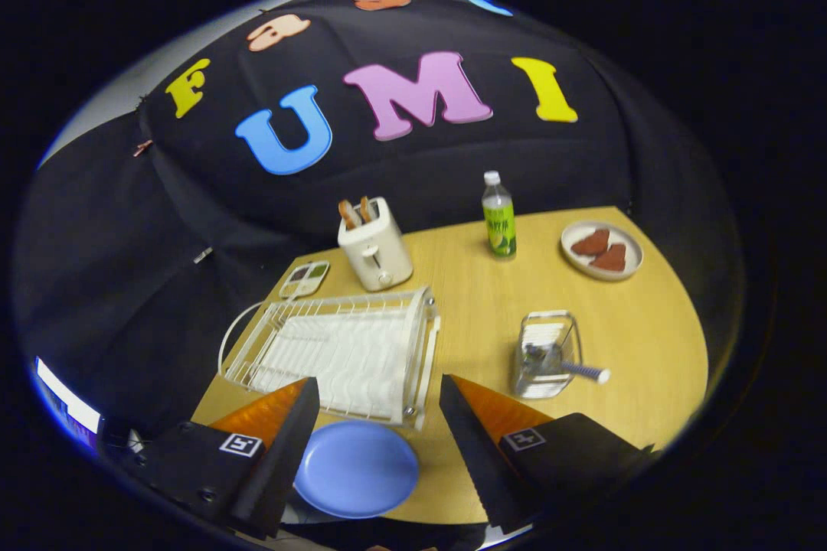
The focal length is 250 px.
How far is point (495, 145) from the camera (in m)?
0.54
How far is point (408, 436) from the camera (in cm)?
28.9
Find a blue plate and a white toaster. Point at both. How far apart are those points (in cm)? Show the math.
Blue plate: at (357, 469), depth ≈ 25.6 cm
White toaster: at (371, 243), depth ≈ 48.9 cm
Difference across the image ≈ 38.8 cm
Depth difference = 48.9 - 25.6 = 23.3 cm
Distance = √(difference across the image² + depth difference²) = √(38.8² + 23.3²) = 45.3 cm
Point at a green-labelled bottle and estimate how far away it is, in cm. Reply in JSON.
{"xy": [497, 200], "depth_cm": 41.1}
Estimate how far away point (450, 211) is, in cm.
71.7
